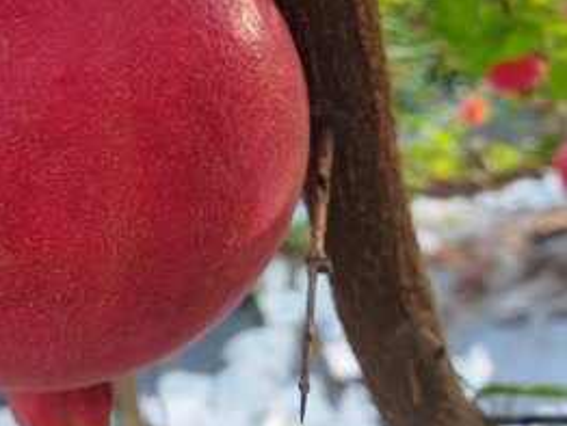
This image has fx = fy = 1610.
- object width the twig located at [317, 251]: 0.003m
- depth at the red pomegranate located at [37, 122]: 0.264m
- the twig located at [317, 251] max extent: 0.056m
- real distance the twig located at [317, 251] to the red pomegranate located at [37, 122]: 0.056m
